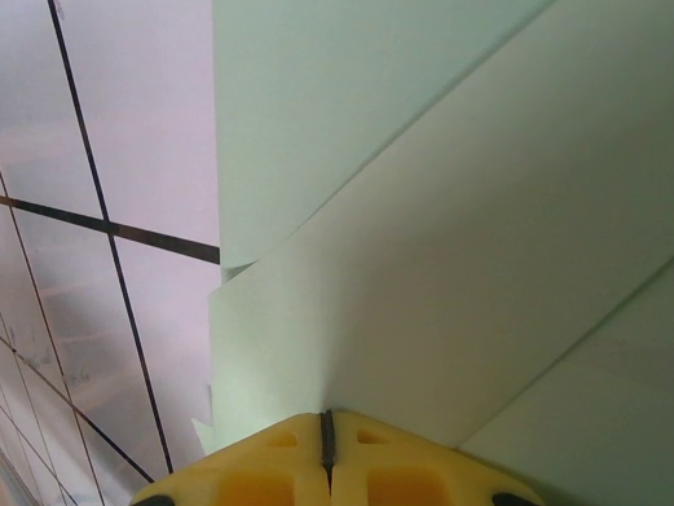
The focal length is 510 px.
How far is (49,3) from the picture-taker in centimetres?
12.4

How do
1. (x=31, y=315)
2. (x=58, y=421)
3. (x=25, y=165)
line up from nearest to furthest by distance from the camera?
(x=25, y=165) < (x=31, y=315) < (x=58, y=421)

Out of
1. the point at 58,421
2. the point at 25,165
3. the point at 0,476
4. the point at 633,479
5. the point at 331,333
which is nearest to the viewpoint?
the point at 633,479

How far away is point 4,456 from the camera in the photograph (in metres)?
0.53

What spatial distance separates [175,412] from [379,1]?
128 millimetres

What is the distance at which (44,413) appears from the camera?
0.978ft

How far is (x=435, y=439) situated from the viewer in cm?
7.8

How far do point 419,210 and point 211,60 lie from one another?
47mm

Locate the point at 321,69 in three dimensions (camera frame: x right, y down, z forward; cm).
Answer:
(-0.2, -2.6, 7.1)

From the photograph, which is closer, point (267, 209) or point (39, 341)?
point (267, 209)

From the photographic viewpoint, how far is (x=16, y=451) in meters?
0.45

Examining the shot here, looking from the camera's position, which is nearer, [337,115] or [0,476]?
[337,115]

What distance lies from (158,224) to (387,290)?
6.7 cm

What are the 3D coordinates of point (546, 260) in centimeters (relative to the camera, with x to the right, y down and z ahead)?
(2.3, 0.1, 5.7)

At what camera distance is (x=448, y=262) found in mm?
66

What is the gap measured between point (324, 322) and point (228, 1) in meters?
0.05

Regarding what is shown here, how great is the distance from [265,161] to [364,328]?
0.105 feet

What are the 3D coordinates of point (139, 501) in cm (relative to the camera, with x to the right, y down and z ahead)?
(-2.5, 3.1, 6.3)

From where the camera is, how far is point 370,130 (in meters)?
0.07

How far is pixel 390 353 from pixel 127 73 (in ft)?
0.27

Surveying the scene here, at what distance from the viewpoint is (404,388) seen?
0.260 feet

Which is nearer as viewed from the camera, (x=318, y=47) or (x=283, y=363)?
(x=318, y=47)

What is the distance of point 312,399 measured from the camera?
0.10m
